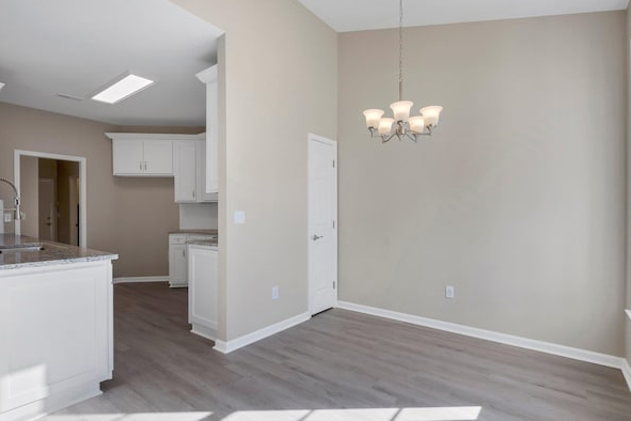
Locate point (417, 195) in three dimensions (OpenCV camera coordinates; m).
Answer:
(1.08, -0.16, 3.87)

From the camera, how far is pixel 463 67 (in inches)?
143

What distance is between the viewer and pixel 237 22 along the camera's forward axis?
3.12 m

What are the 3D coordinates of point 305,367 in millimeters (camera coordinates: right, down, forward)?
(-76, 1226, 2817)

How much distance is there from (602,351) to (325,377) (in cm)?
232

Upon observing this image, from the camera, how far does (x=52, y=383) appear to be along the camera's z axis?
2.11 meters

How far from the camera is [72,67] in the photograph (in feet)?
12.1

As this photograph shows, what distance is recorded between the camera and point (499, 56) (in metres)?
3.47

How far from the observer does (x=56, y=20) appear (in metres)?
2.81

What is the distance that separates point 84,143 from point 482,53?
557 cm

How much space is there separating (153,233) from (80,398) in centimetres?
413

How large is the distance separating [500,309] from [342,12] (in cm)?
337

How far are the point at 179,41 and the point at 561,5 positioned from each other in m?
3.25

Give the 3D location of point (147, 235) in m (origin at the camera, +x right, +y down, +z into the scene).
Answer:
(-2.85, 0.43, 6.09)

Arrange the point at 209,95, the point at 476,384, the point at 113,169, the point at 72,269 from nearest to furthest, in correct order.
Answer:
the point at 72,269 → the point at 476,384 → the point at 209,95 → the point at 113,169

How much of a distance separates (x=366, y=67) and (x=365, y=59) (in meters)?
0.10

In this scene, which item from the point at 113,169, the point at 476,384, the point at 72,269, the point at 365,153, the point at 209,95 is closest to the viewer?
the point at 72,269

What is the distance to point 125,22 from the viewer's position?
286 centimetres

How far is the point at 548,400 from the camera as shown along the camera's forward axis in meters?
2.41

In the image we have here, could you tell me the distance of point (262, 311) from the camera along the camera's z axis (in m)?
3.43

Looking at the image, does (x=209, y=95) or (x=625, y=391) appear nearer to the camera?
(x=625, y=391)

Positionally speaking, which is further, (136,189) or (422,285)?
(136,189)

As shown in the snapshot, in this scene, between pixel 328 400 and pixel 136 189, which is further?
pixel 136 189
